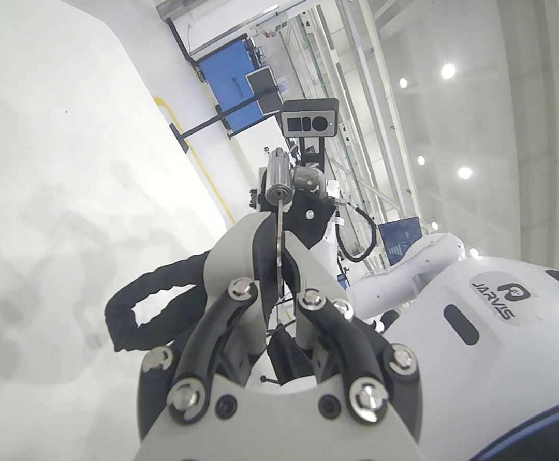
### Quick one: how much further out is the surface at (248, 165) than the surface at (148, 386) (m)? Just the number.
4.37

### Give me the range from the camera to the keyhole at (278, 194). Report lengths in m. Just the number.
0.16

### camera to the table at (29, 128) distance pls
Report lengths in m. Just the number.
0.27

